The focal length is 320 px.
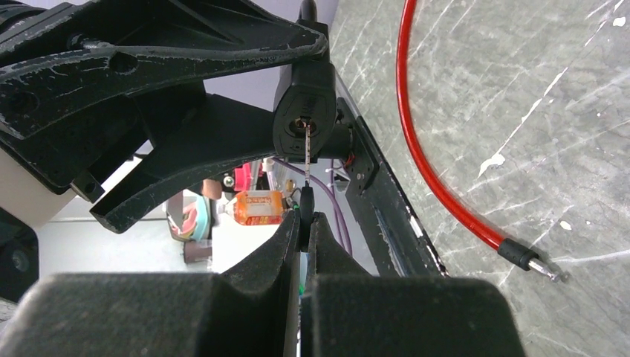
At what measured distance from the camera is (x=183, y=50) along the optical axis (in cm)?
12.4

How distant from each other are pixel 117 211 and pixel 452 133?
319 millimetres

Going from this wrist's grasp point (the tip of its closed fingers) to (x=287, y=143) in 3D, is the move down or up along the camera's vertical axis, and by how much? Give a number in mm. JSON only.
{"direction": "up", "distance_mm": 36}

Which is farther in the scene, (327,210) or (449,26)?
(327,210)

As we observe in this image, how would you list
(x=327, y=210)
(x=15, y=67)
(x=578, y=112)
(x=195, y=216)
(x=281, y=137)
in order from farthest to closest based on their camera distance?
1. (x=195, y=216)
2. (x=327, y=210)
3. (x=578, y=112)
4. (x=281, y=137)
5. (x=15, y=67)

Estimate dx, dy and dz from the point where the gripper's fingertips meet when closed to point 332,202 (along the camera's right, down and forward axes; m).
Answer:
(0.029, 0.033, 0.497)

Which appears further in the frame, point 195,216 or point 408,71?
point 195,216

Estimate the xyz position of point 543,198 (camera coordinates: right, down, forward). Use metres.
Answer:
(0.179, 0.017, 0.256)

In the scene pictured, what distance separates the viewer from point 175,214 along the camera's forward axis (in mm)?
990

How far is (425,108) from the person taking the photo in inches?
15.58

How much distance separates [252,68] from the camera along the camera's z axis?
136mm

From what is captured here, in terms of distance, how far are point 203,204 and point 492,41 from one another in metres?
3.090

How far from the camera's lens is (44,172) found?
13.2 centimetres

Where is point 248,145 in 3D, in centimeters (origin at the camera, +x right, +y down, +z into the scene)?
(-4.1, -1.8, 18.5)

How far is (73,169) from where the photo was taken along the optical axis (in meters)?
0.143

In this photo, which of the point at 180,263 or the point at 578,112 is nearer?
the point at 578,112

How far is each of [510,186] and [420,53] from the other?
0.208 m

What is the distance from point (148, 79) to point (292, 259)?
0.091 m

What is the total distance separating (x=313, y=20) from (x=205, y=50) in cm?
6.8

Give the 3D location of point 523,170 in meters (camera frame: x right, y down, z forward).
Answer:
(0.173, -0.005, 0.273)

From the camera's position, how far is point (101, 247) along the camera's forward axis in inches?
119.56

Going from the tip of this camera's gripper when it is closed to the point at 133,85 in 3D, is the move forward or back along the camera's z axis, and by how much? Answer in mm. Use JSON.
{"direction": "back", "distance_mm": 26}

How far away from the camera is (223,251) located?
2.829 metres

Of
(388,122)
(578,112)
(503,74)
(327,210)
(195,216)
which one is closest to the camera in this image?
(578,112)

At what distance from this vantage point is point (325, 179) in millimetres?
688

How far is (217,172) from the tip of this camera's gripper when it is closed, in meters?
0.067

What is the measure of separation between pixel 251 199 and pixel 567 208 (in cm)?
82.1
